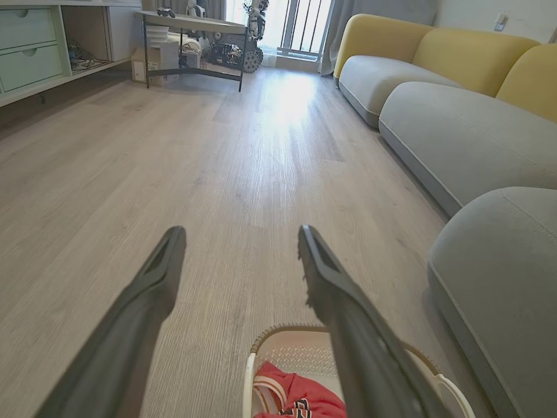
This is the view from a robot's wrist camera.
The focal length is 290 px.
more distant: pixel <79, 126> or pixel <109, 65> - pixel <109, 65>
camera depth of pixel <196, 352> - 21.7 inches
farther one between pixel <102, 297> and pixel <501, 118> - pixel <501, 118>
camera-to-pixel <122, 281> distance - 25.4 inches
